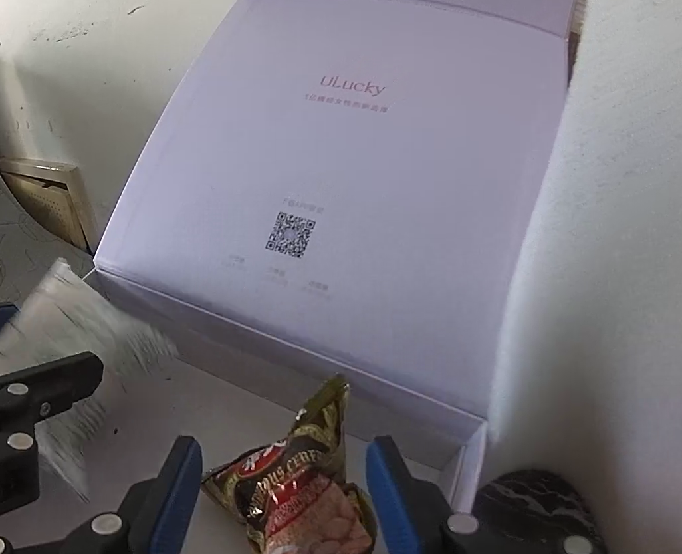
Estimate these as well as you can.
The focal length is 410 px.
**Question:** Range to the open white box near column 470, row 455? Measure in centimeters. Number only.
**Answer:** 15.1

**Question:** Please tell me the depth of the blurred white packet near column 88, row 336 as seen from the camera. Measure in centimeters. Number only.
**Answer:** 16.1

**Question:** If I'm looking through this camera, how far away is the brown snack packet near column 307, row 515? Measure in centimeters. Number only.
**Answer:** 12.3

